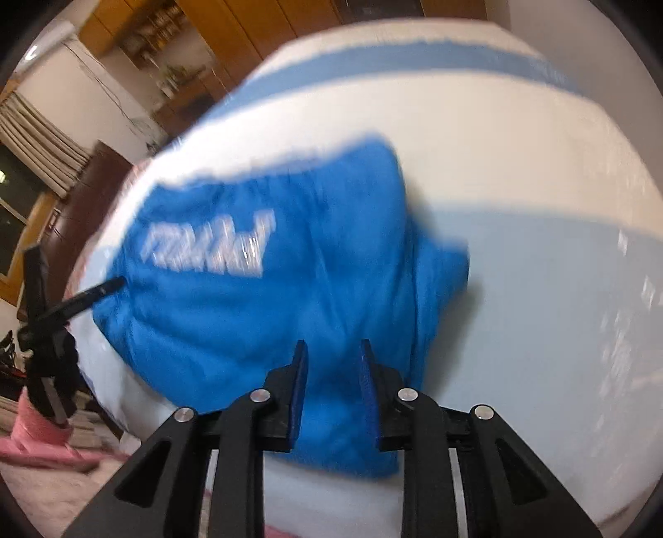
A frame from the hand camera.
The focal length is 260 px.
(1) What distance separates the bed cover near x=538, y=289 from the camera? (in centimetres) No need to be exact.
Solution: ~15 centimeters.
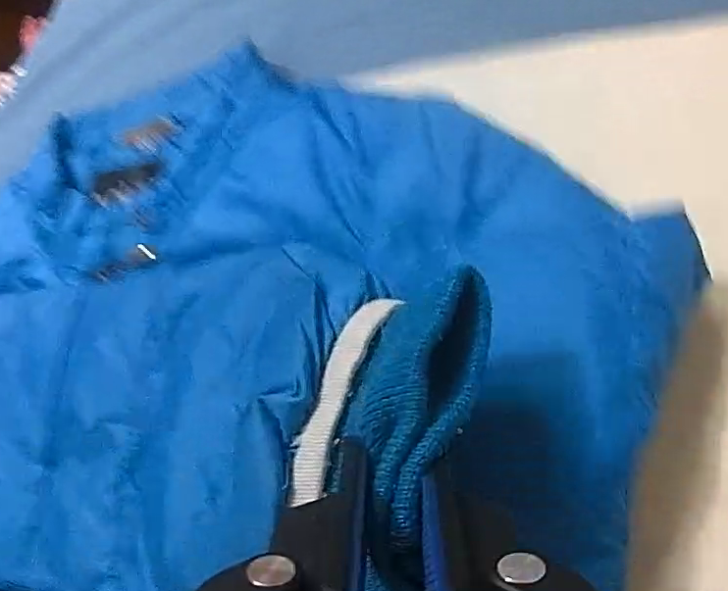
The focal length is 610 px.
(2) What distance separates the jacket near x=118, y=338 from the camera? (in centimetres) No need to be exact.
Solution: ~23 centimeters.
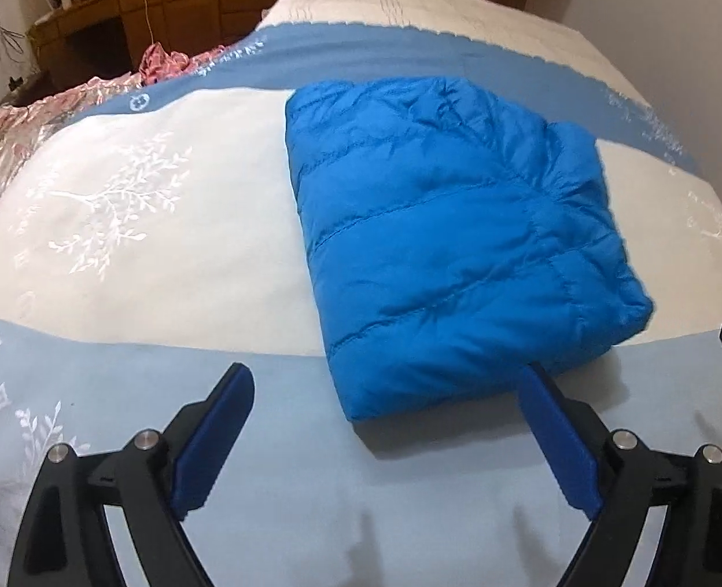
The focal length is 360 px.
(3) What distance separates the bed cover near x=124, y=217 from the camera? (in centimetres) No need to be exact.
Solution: ~31 centimeters.
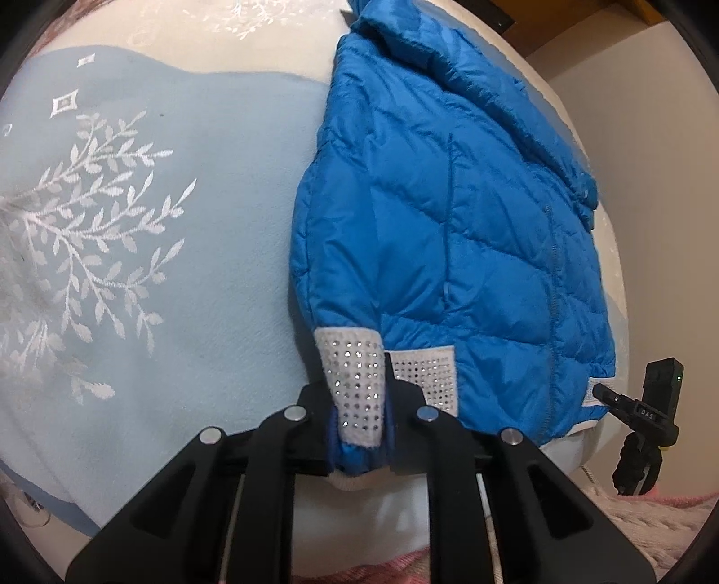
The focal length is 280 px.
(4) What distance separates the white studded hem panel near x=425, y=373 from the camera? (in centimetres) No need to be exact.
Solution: ~13 centimeters.
